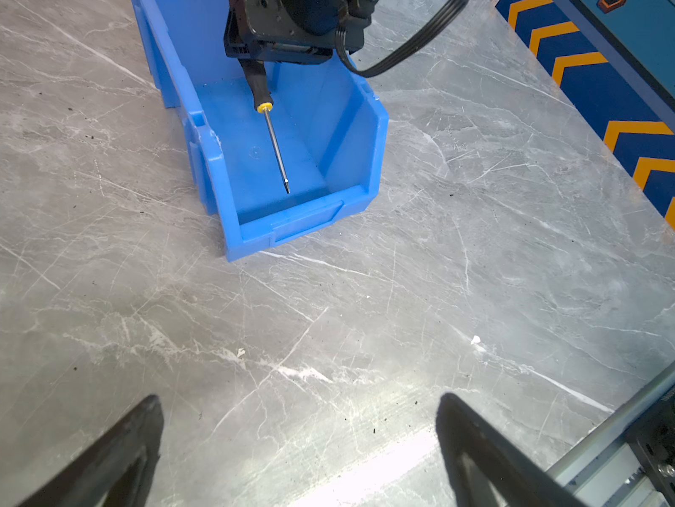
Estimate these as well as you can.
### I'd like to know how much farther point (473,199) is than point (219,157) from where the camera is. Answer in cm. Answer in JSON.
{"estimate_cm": 23.7}

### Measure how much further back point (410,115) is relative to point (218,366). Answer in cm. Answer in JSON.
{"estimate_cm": 20.4}

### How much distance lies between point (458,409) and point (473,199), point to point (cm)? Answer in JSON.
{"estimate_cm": 36.5}

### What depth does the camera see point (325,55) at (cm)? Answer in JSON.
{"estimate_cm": 20.5}

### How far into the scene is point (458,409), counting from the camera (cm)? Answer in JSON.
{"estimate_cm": 9.1}

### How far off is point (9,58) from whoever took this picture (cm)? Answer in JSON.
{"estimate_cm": 25.3}

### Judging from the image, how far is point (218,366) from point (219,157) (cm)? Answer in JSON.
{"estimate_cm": 15.7}

